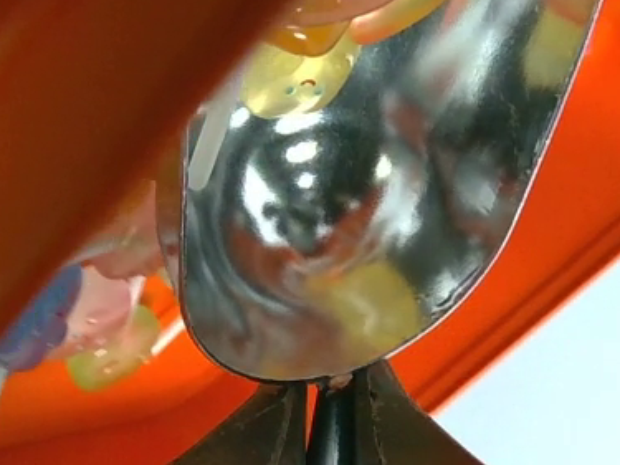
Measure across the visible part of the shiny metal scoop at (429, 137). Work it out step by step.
Real span ≈ 3.9 cm
Edges: (362, 49), (506, 237)
Span in the image = √((506 - 362)² + (237 - 49)²) = 237 px
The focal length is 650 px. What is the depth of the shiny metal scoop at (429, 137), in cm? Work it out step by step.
Depth = focal length × real span / span in the image = 650 × 3.9 / 237 = 10.7 cm
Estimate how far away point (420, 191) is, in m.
0.12
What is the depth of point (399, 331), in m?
0.11
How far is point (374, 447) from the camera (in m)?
0.09
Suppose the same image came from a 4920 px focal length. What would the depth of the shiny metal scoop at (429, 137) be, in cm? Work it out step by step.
Depth = focal length × real span / span in the image = 4920 × 3.9 / 237 = 81.0 cm
